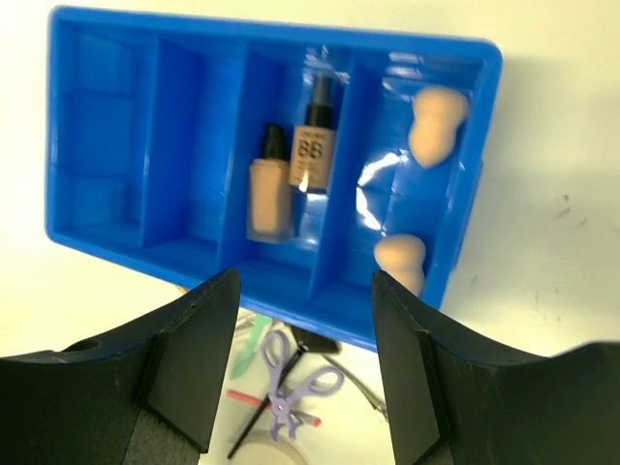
Is the blue compartment tray located at column 184, row 145 set back farther from the camera than the spot at pixel column 229, row 194? Write 1 for yes and 0 for no.
1

From where this photo was taken, how far away is the spot at pixel column 407, row 159 (cm)? Answer in a sentence.
The camera is 30.4 centimeters from the spot at pixel column 407, row 159.

Any idea how far the spot at pixel column 184, row 88 is from the blue compartment tray located at column 184, row 145 (cm)? Tell me briefly.
About 5.1 centimeters apart.

